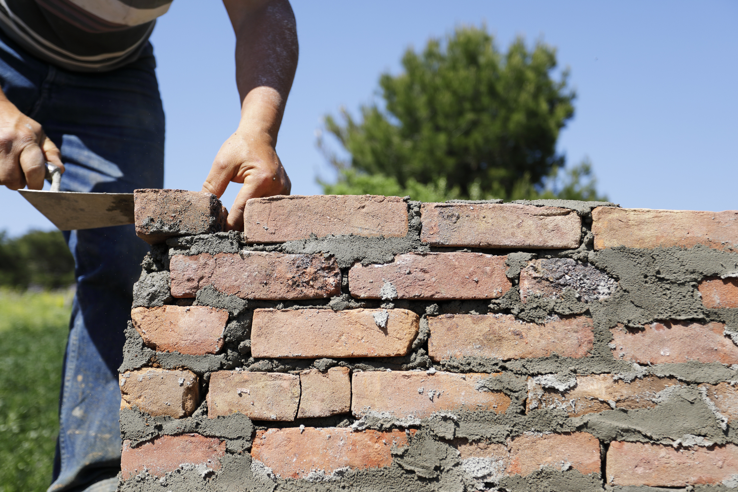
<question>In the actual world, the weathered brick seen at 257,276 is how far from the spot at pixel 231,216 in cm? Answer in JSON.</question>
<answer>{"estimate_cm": 10.2}</answer>
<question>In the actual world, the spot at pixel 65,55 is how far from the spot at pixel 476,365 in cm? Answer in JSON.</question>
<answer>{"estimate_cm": 88.7}</answer>
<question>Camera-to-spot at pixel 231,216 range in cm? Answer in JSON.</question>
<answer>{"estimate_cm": 80.8}</answer>
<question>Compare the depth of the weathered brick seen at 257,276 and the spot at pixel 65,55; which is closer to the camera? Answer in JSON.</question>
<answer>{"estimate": "weathered brick seen at 257,276"}</answer>
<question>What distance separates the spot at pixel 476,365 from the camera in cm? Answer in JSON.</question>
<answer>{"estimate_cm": 75.1}</answer>
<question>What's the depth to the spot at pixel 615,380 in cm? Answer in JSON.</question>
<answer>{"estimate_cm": 74.5}</answer>
